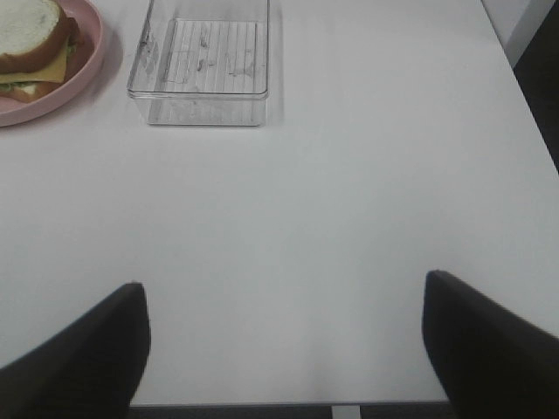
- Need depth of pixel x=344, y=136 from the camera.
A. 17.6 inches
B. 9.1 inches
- A.
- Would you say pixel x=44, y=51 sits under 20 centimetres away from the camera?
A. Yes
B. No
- B.
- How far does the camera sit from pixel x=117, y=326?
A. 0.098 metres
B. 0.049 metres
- A.
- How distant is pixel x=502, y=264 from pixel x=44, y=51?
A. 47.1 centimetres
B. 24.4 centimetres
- A.
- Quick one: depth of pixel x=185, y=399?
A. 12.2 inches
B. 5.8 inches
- A.
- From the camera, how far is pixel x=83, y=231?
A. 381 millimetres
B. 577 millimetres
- A.
